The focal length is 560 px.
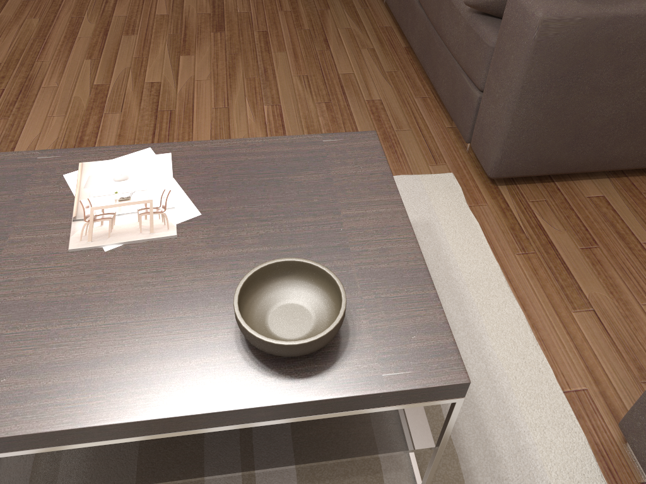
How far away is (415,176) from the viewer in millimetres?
2408

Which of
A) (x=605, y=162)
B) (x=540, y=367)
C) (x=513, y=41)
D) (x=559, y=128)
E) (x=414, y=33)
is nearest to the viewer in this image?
(x=540, y=367)

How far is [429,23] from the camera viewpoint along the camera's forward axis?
9.34 feet

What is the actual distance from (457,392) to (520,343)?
2.66 ft

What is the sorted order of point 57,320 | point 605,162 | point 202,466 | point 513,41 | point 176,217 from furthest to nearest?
point 605,162, point 513,41, point 176,217, point 202,466, point 57,320

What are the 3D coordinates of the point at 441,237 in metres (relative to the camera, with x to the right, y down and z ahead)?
(0.45, -0.02, 2.14)

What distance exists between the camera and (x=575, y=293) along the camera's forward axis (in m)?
1.97

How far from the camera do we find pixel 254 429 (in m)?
1.28

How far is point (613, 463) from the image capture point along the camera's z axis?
1.53 m

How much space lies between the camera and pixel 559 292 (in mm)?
1969

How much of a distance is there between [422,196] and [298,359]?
53.9 inches

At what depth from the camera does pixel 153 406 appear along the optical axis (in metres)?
1.00

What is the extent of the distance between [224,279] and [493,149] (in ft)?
4.68

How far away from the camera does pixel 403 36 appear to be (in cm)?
341

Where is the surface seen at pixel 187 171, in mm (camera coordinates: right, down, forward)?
(-361, -189, 1492)

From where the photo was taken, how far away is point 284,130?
2642 millimetres

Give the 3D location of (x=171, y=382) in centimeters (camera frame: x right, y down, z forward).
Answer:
(-28, 26, 104)

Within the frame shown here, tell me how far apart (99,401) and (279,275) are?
416 millimetres

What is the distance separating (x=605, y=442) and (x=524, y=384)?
26 centimetres

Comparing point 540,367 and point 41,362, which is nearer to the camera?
point 41,362

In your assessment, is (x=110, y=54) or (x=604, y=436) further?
(x=110, y=54)

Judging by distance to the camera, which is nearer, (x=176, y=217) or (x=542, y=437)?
(x=176, y=217)

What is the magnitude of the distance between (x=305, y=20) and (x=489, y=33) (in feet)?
5.33
